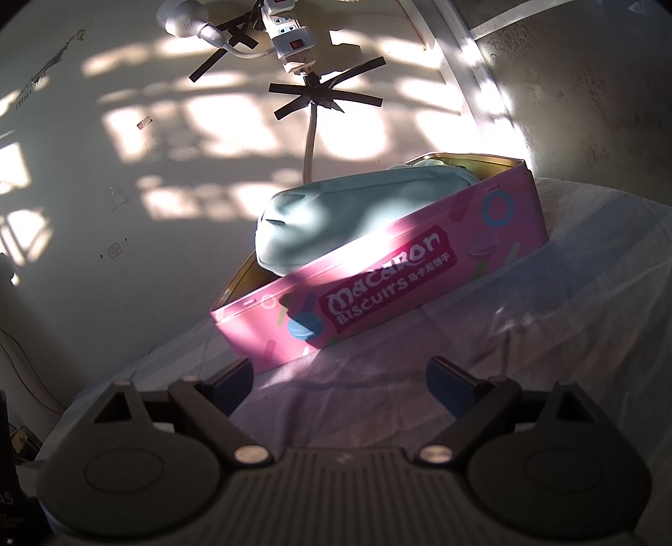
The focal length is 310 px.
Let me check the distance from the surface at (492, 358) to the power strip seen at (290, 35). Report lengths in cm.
The 3D distance between the surface at (492, 358) and the power strip seen at (290, 35) comes to 54.1 centimetres.
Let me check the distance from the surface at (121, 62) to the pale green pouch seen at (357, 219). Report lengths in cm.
The 3D distance between the surface at (121, 62) and the pale green pouch seen at (357, 219) comes to 60.4 centimetres.
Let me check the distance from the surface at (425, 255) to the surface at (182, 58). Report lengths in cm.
The 3D distance between the surface at (425, 255) and the surface at (182, 58) comes to 57.9 centimetres.
